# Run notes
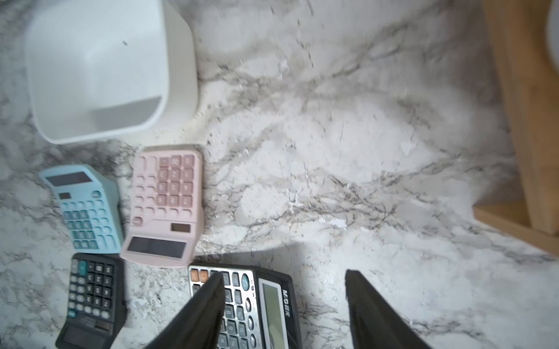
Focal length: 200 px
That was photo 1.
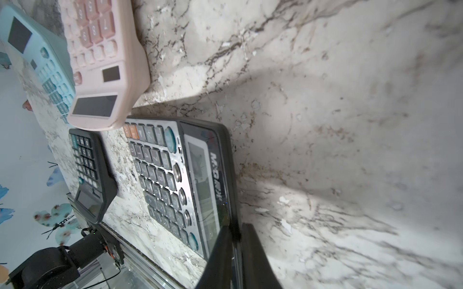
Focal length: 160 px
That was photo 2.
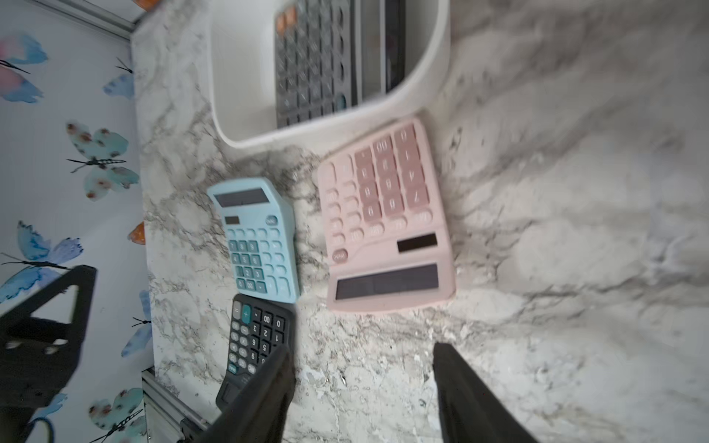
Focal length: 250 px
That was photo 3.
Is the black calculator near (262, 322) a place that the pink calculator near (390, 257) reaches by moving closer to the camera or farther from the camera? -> Farther.
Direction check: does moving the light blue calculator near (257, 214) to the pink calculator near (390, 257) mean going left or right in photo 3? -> Right.
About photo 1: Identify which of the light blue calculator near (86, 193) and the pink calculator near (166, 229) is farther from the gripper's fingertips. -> The light blue calculator.
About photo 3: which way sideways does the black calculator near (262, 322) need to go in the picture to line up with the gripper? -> Right.
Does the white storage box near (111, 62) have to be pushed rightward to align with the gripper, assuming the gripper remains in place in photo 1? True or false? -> True.
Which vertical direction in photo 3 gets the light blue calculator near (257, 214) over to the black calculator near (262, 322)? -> Down.
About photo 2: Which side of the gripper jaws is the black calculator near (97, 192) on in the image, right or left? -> Left.
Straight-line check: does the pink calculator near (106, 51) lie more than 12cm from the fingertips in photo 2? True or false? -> True.
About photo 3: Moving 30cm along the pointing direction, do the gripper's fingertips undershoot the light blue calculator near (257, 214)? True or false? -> False.
